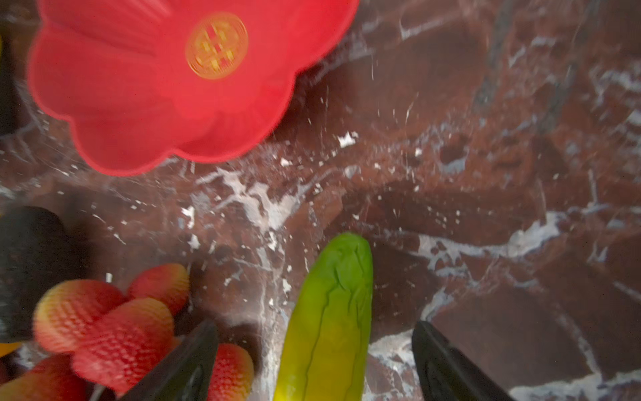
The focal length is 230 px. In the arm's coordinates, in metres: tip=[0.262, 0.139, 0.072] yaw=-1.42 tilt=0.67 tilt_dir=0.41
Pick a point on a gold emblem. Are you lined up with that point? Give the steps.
Gold emblem: pixel (217, 45)
Where the gripper would land if it went straight down: (319, 313)
Error right in the picture ≈ -0.097 m
Error up in the picture ≈ 0.200 m
Picture right, in the arm's axes = (cos(yaw), sin(yaw)) = (cos(-1.42), sin(-1.42)) = (0.150, -0.989)
Picture up, in the arm's axes = (-sin(yaw), cos(yaw)) = (0.989, 0.150)
Move = error right × picture right + error up × picture up = -0.097 × (0.150, -0.989) + 0.200 × (0.989, 0.150) = (0.183, 0.126) m
New position = tip + move = (0.262, 0.139) + (0.183, 0.126) = (0.445, 0.265) m
Distance to move = √(0.183² + 0.126²) = 0.222 m
Lined up (within 0.02 m)? 0.222 ≥ 0.02, so no
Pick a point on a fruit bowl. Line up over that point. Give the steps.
Fruit bowl: pixel (163, 78)
Where the gripper would land if it went straight down: (319, 313)
Error right in the picture ≈ -0.150 m
Error up in the picture ≈ 0.176 m
Picture right, in the arm's axes = (cos(yaw), sin(yaw)) = (cos(-1.42), sin(-1.42)) = (0.150, -0.989)
Picture up, in the arm's axes = (-sin(yaw), cos(yaw)) = (0.989, 0.150)
Move = error right × picture right + error up × picture up = -0.150 × (0.150, -0.989) + 0.176 × (0.989, 0.150) = (0.152, 0.175) m
New position = tip + move = (0.262, 0.139) + (0.152, 0.175) = (0.414, 0.314) m
Distance to move = √(0.152² + 0.175²) = 0.232 m
Lined up before the move (within 0.02 m)? 0.232 ≥ 0.02, so no
